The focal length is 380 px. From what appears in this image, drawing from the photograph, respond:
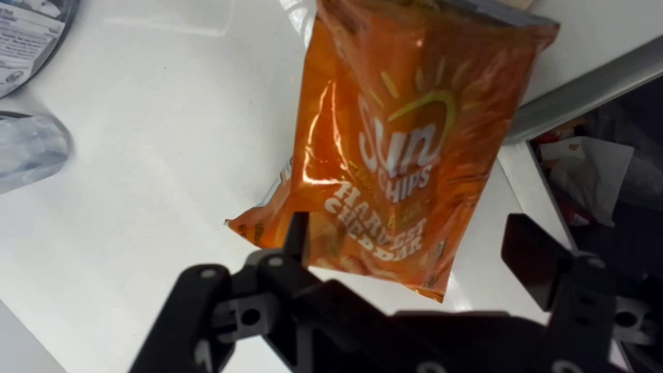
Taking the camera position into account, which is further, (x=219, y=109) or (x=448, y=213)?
(x=219, y=109)

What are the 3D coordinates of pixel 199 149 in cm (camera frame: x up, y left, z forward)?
(2.3, 8.2, 23.0)

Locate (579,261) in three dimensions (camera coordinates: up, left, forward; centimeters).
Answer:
(-2.3, -7.7, 12.0)

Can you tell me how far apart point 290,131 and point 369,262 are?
9.4 centimetres

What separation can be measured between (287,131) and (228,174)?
0.155ft

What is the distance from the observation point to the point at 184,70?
0.708ft

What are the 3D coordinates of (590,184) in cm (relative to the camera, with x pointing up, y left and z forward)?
(0.5, -35.7, 53.0)

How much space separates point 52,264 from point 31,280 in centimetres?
2.4

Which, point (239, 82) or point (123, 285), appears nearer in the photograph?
point (239, 82)

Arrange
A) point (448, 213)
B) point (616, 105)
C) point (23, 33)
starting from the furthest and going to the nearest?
point (616, 105), point (23, 33), point (448, 213)

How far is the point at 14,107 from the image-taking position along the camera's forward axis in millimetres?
232

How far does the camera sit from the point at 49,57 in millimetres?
222

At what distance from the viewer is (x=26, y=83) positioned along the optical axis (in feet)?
0.749

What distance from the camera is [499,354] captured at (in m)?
0.083

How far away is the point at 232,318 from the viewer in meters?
0.112

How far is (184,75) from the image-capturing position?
21.7 cm

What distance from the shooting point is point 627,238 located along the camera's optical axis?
1.606ft

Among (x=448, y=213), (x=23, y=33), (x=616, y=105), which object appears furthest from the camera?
(x=616, y=105)

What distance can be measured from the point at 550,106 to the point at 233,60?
0.565 ft

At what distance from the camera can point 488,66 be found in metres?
0.124

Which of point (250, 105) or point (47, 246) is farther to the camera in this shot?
point (47, 246)

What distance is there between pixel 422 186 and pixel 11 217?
0.914 ft

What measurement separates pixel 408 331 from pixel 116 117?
22.2 centimetres
